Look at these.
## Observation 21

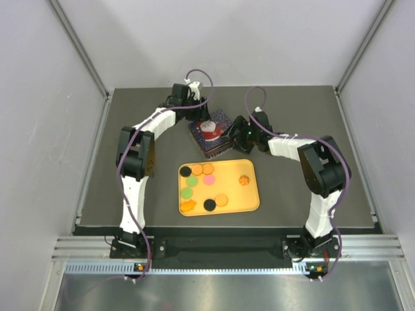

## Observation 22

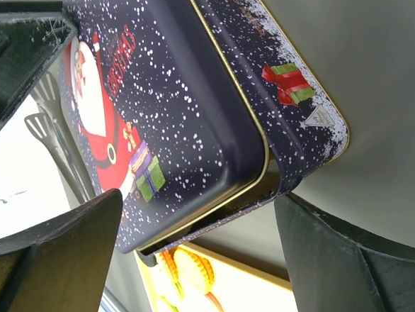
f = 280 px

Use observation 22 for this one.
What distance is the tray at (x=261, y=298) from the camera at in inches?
~8.1 in.
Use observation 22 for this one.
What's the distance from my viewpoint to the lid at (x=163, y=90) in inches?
~4.2 in.
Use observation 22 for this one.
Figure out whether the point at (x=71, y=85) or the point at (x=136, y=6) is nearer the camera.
The point at (x=136, y=6).
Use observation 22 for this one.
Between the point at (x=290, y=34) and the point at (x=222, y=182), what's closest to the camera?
The point at (x=222, y=182).
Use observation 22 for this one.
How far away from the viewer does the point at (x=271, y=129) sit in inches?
~3.7 in.
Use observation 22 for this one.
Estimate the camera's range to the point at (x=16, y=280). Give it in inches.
~2.5 in.
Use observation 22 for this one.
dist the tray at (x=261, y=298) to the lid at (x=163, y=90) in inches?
~6.8 in.
